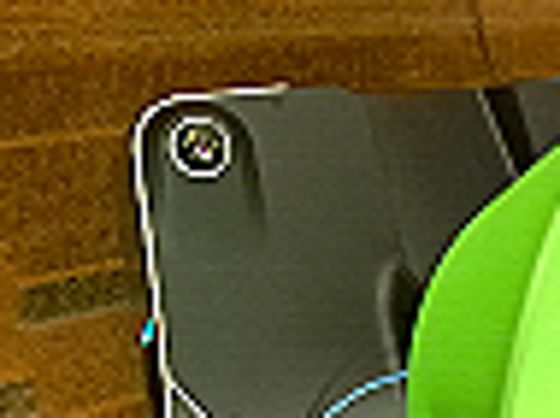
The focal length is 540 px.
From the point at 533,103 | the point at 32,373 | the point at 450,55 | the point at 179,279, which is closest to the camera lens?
the point at 179,279

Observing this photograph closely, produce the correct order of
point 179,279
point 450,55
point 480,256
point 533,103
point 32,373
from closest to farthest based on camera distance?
point 480,256, point 179,279, point 533,103, point 32,373, point 450,55

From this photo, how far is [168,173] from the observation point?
1.465 ft

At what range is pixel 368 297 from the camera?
1.548ft

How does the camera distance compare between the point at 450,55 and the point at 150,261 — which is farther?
the point at 450,55

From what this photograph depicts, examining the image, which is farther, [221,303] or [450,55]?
[450,55]

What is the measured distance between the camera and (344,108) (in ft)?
1.591

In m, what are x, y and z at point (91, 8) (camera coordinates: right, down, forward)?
(-0.258, -0.279, 0.788)

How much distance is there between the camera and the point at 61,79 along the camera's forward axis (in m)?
0.764

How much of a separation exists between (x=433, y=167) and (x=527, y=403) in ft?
1.313

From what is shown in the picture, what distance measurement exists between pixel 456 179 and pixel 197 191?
269 mm

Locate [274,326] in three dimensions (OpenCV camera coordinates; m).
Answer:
(-0.004, 0.100, 0.455)

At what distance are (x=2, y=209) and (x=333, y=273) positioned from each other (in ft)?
1.552

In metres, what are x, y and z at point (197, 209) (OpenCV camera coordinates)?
(-0.066, 0.000, 0.451)

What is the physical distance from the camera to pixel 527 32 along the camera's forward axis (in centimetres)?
96.1

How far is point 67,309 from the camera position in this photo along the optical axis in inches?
28.34

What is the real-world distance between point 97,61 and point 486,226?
73.4 cm

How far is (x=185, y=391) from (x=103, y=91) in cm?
48.6

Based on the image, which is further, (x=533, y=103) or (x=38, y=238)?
(x=38, y=238)

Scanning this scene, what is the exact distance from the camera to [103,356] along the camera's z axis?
71.8 centimetres

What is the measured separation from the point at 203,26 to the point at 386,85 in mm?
299

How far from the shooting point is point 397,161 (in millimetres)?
531

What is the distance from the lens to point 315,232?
469mm
